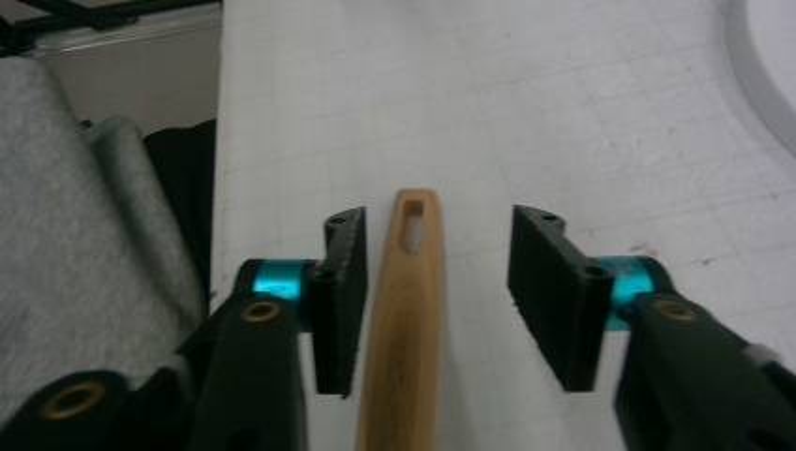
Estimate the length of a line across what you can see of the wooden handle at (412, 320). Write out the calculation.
Physical span ~ 2.2 cm
Opposite edges: (372, 318), (440, 323)
Span in the image = sqrt((440 - 372)**2 + (323 - 318)**2) = 68 px
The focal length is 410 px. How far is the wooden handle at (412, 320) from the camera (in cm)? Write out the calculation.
Depth = focal length * physical span / span in the image = 410 * 2.2 / 68 = 13.3 cm
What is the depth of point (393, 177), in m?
0.171
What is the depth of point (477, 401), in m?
0.132
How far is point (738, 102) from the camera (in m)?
0.172
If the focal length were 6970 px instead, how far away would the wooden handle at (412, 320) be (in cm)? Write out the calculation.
Depth = focal length * physical span / span in the image = 6970 * 2.2 / 68 = 225.5 cm
